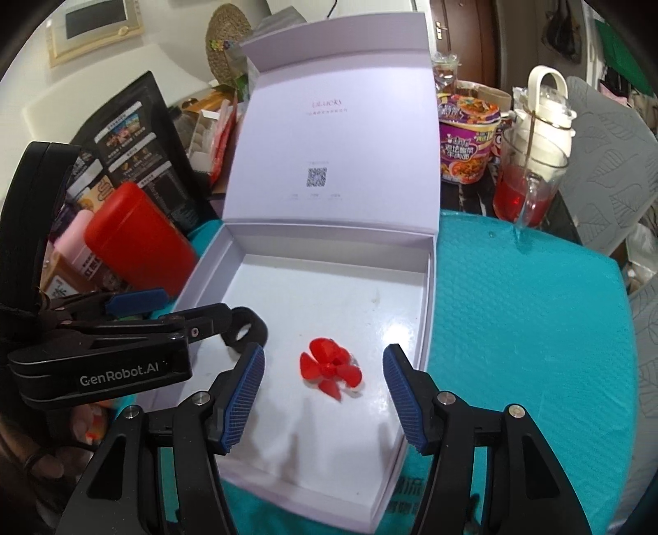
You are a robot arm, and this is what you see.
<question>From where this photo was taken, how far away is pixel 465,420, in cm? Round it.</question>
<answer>6 cm</answer>
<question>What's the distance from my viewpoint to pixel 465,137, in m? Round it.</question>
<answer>0.24 m</answer>
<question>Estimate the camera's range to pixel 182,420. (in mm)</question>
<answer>62 mm</answer>
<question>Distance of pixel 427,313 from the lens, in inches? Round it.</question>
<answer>7 in</answer>
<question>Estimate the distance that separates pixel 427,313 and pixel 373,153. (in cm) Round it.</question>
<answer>14 cm</answer>
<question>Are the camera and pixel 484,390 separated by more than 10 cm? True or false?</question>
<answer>True</answer>
